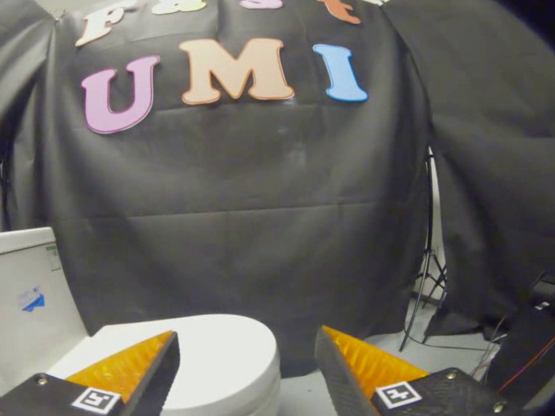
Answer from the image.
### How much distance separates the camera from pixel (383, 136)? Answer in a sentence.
I'd say 84 cm.

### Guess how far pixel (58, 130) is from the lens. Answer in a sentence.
I'd estimate 67 cm.

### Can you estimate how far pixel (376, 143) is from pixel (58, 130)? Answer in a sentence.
That's roughly 114 cm.

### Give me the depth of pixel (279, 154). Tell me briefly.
82 cm, roughly.

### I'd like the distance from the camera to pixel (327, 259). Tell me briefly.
Depth: 82 cm.

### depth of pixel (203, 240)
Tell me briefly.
78 cm from the camera.

